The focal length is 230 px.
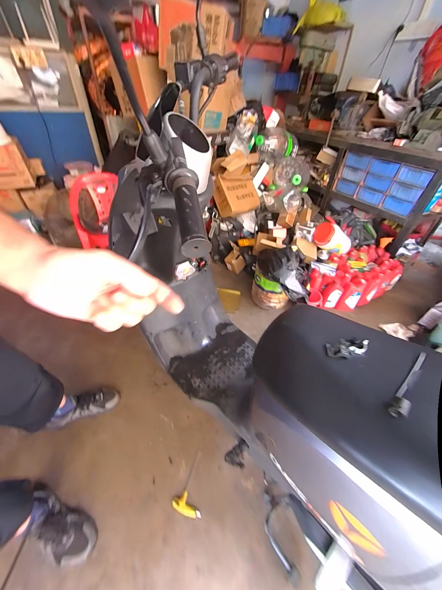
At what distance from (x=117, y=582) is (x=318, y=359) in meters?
0.918

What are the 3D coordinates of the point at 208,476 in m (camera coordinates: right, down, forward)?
(-0.050, 0.711, 0.885)

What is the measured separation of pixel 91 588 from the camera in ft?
2.196

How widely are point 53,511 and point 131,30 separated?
2945mm

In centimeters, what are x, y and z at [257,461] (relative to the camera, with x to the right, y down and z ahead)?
(11.4, 52.3, 70.7)

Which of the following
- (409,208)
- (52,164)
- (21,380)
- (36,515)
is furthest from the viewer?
(52,164)

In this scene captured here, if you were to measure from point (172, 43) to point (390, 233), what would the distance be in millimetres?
2412

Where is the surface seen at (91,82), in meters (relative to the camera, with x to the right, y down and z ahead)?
(-1.018, -1.667, 1.771)

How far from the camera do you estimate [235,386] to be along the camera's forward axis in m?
0.839

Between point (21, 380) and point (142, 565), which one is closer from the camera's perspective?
point (21, 380)

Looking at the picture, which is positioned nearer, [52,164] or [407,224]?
[407,224]

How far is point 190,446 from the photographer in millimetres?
958

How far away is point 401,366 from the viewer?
378mm

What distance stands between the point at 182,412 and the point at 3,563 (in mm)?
693

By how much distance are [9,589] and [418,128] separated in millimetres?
2960

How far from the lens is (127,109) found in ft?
5.420

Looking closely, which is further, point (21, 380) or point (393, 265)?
point (393, 265)

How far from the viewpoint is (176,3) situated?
3.913 ft

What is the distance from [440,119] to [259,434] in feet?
6.970

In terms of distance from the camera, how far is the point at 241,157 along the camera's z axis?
5.514 feet

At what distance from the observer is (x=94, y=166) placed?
6.988 ft

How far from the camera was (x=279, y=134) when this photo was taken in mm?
2046

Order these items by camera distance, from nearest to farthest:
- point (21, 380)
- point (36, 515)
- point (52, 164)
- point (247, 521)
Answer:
point (21, 380), point (36, 515), point (247, 521), point (52, 164)
